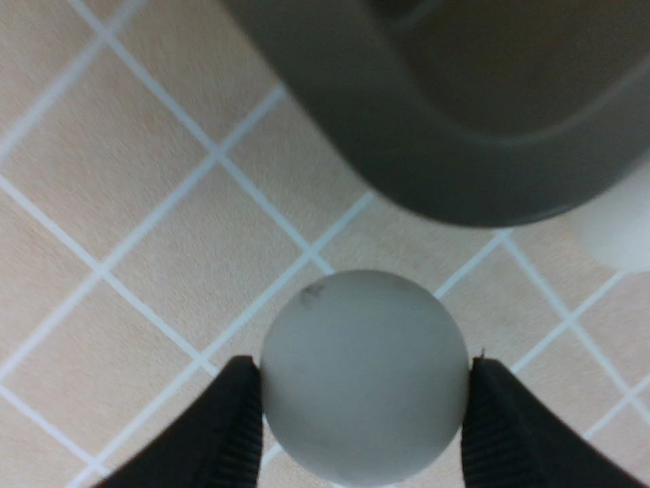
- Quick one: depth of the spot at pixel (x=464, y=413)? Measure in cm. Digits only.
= 10.7
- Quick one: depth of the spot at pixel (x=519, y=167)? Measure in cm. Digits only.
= 8.6
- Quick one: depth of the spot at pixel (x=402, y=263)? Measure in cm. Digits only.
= 18.3
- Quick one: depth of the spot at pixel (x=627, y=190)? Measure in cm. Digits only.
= 15.3
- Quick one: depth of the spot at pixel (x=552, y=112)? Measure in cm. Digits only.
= 8.6
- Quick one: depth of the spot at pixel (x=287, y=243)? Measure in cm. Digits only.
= 17.8
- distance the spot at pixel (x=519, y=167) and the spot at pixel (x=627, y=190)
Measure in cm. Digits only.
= 8.3
